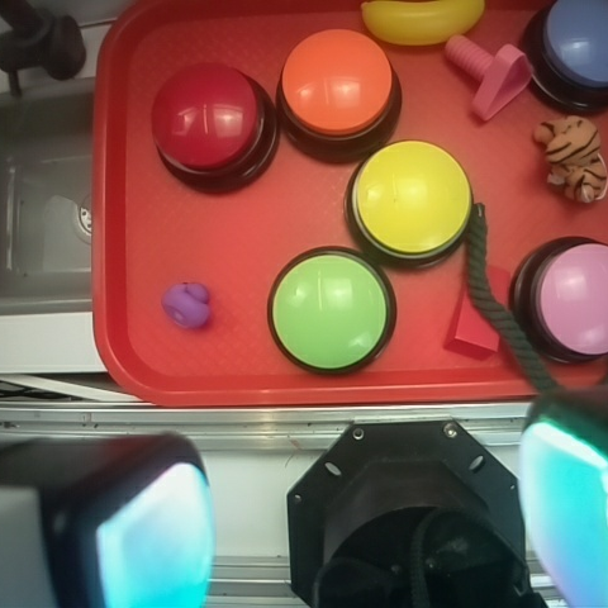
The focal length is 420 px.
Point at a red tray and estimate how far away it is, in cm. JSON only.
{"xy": [124, 153], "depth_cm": 31.6}
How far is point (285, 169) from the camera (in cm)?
31.6
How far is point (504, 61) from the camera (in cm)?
25.3
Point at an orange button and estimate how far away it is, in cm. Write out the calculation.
Position in the image: (340, 85)
Endpoints: (280, 85), (394, 85)
Size in pixels = 394 - 280 = 114 px
Physical size ≈ 7.7 cm
Distance from the camera = focal length × physical size / size in pixels = 420 × 7.7 / 114 = 28.4 cm
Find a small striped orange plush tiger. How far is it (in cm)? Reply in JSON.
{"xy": [574, 158], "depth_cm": 25.8}
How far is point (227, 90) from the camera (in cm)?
27.8
